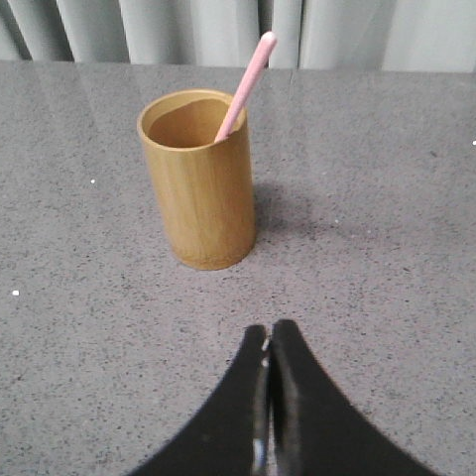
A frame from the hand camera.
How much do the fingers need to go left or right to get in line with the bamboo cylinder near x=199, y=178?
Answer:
left: 53 millimetres
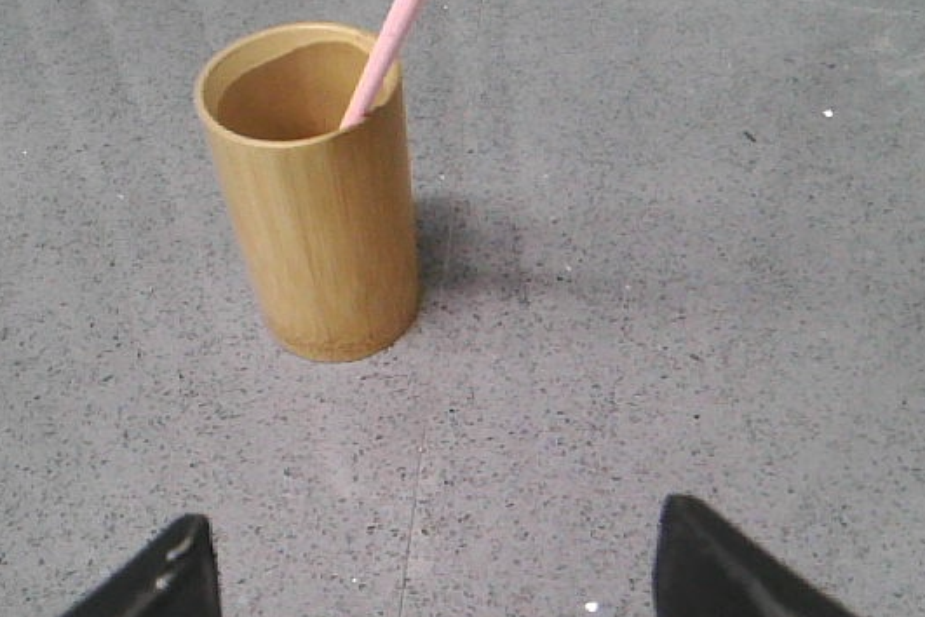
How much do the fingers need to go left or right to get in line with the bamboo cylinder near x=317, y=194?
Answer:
left: 47 millimetres
